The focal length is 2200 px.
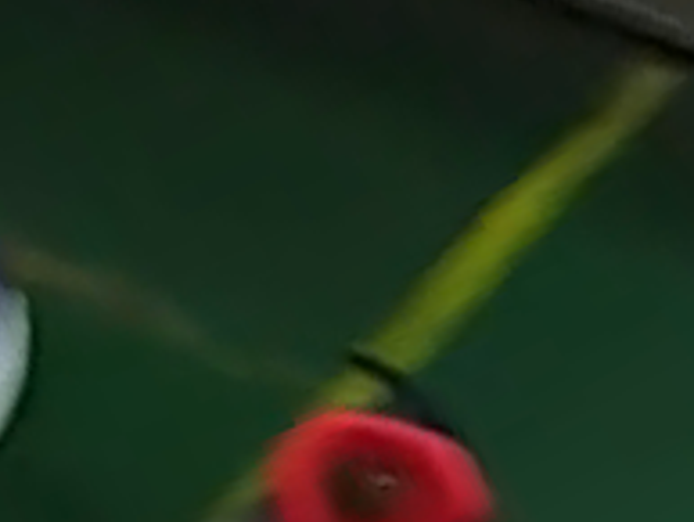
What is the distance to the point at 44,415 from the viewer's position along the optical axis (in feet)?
2.679

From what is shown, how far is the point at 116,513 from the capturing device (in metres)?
0.796

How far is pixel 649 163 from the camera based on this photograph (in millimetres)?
1030

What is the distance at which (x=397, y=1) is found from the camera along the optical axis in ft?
3.583

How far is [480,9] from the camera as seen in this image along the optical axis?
1.106m

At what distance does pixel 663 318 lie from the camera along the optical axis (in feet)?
3.067

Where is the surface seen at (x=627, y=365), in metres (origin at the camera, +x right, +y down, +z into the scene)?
(0.112, 0.042, 0.901)

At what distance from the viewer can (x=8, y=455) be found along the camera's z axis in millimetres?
796

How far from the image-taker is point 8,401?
811 millimetres

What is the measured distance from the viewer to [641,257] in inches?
38.23

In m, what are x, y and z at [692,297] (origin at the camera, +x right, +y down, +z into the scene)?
(0.144, 0.015, 0.949)
